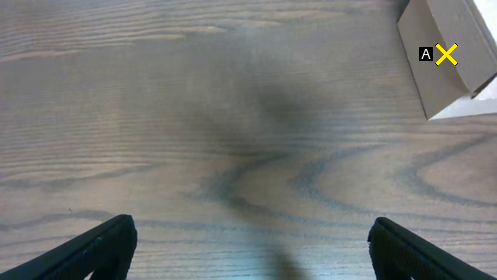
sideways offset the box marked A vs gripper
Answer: right 18.3 centimeters
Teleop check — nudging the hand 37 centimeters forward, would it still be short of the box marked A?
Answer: no
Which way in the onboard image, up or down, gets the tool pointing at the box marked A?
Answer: up
